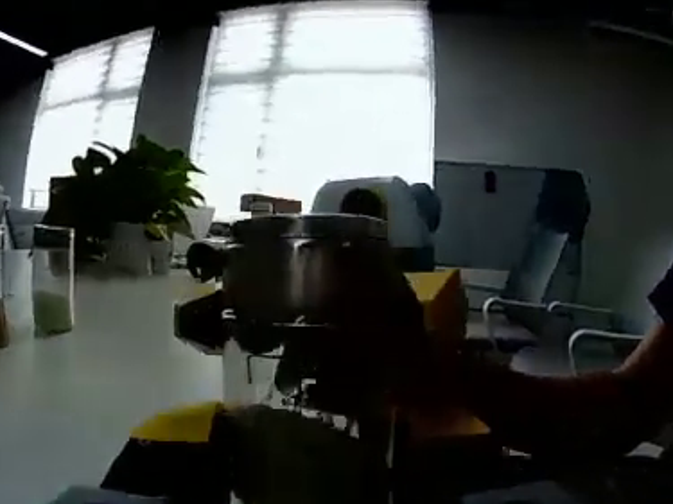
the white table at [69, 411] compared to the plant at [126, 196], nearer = The white table
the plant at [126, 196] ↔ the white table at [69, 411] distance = 31.3 inches
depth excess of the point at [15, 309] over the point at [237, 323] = 11.0 inches
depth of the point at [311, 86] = 95.8 inches
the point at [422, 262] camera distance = 8.0 inches
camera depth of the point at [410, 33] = 90.4 inches
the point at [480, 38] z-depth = 84.6 inches
